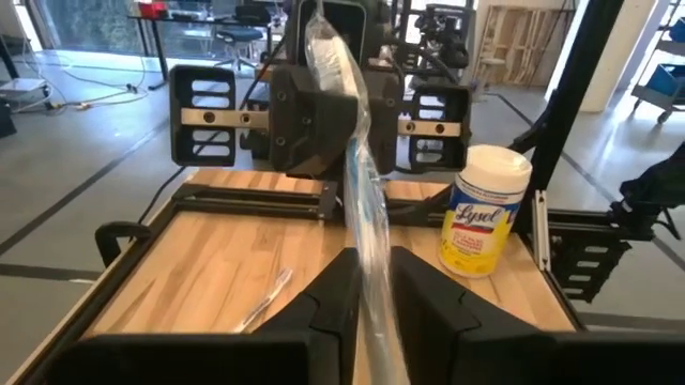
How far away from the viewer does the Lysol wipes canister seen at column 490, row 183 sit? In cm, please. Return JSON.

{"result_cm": 51.4}

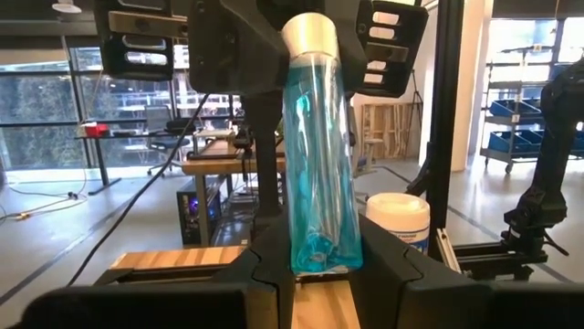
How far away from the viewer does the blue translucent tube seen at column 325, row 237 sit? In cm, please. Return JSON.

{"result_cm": 7.8}

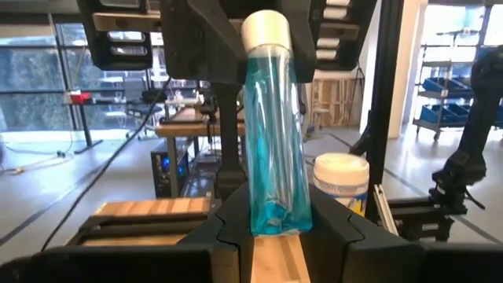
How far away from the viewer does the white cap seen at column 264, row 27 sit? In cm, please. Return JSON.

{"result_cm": 9.9}

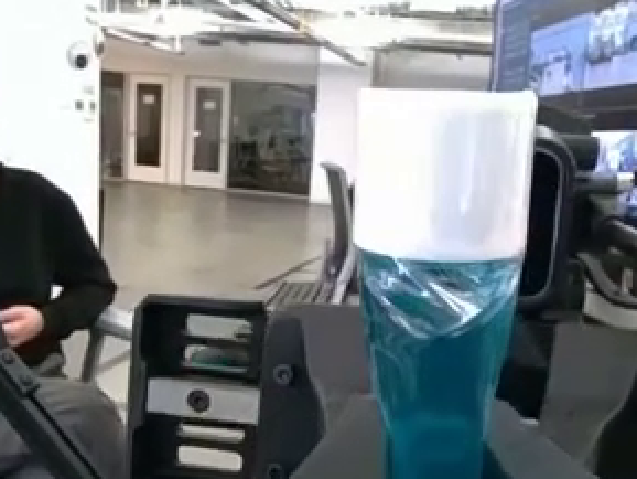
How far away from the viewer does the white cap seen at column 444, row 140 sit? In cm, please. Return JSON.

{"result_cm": 8.4}

